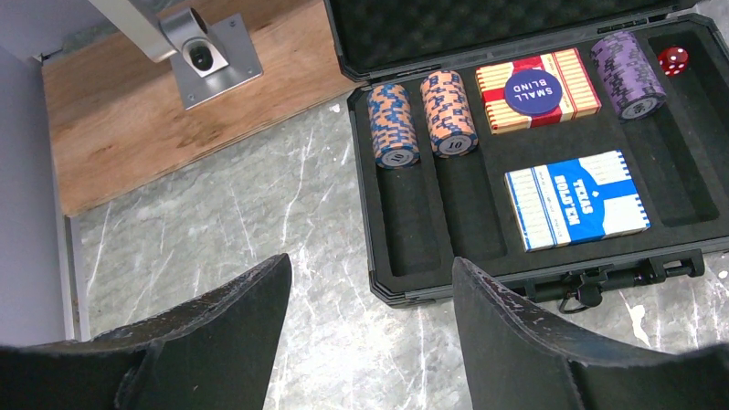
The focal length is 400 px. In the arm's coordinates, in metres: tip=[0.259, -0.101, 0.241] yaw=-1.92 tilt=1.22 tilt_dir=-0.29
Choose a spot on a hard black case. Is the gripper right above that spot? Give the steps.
Hard black case: at (698, 150)
Spot straight below the gripper: (413, 317)
Error right in the image ≈ 0.229 m
Error up in the image ≈ 0.122 m
Image right, in the arm's axes = (cos(yaw), sin(yaw)) = (cos(-1.92), sin(-1.92)) = (-0.342, -0.940)
Image up, in the arm's axes = (-sin(yaw), cos(yaw)) = (0.940, -0.342)
Move = error right × image right + error up × image up = 0.229 × (-0.342, -0.940) + 0.122 × (0.940, -0.342) = (0.036, -0.257) m
Goal = tip + move = (0.259, -0.101) + (0.036, -0.257) = (0.295, -0.358) m
Length of the move = √(0.036² + (-0.257)²) = 0.260 m
Lined up (within 0.02 m)? 0.260 ≥ 0.02, so no
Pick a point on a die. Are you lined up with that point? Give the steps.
Die: at (673, 57)
Spot straight below the gripper: (413, 317)
Error right in the image ≈ 0.237 m
Error up in the image ≈ 0.219 m
Image right, in the arm's axes = (cos(yaw), sin(yaw)) = (cos(-1.92), sin(-1.92)) = (-0.342, -0.940)
Image up, in the arm's axes = (-sin(yaw), cos(yaw)) = (0.940, -0.342)
Move = error right × image right + error up × image up = 0.237 × (-0.342, -0.940) + 0.219 × (0.940, -0.342) = (0.125, -0.298) m
Goal = tip + move = (0.259, -0.101) + (0.125, -0.298) = (0.384, -0.399) m
Length of the move = √(0.125² + (-0.298)²) = 0.323 m
Lined up (within 0.02 m)? 0.323 ≥ 0.02, so no
